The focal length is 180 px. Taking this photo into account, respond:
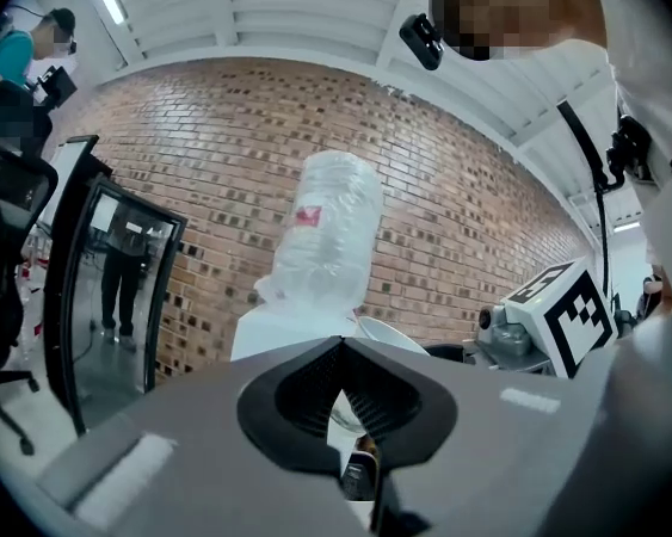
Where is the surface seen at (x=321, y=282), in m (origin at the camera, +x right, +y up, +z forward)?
(-0.032, -0.031, 0.398)

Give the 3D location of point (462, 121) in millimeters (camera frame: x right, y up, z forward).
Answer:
(1030, 1180, 996)

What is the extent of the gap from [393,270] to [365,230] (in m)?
0.428

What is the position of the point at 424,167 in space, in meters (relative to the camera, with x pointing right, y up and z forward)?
(0.506, 0.571, 0.872)

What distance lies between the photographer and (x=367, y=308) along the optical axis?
0.762 metres

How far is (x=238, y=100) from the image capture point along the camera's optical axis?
2.397 ft

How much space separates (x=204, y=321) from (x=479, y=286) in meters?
1.391

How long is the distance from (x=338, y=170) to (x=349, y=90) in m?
1.012

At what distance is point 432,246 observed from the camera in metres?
0.836

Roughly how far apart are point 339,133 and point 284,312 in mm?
929

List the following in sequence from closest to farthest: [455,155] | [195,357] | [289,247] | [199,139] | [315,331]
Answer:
[315,331] < [289,247] < [195,357] < [199,139] < [455,155]

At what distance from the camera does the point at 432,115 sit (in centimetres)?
93.9

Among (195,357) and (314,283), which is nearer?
(314,283)

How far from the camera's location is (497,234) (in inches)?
36.61

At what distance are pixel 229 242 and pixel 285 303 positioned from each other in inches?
19.25

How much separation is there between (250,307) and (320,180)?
0.564 meters

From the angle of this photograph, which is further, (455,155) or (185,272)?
(455,155)

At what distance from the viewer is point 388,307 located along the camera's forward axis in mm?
777

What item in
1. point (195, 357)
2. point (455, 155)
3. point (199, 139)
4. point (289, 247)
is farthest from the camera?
point (455, 155)

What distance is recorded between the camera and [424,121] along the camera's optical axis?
916 millimetres

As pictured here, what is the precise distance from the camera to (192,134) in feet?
2.232

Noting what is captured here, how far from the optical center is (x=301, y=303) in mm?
395
